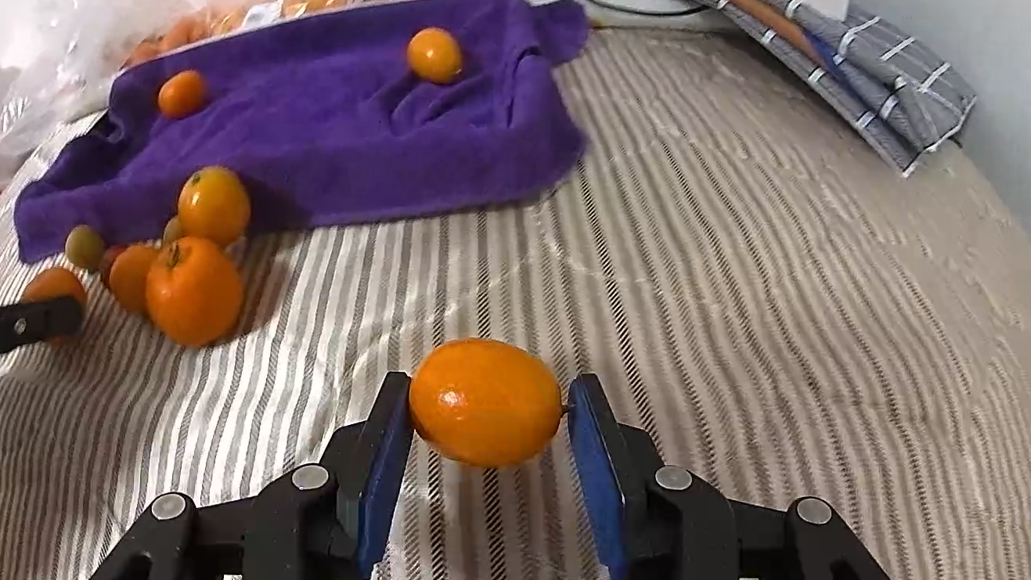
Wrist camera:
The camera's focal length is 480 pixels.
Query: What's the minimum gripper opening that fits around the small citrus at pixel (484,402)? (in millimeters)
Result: 35 mm.
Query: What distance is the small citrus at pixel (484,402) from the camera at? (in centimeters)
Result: 10.0 cm.
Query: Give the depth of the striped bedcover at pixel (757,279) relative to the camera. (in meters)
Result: 0.170 m.
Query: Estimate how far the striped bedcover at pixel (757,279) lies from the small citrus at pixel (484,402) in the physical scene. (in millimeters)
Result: 129 mm.
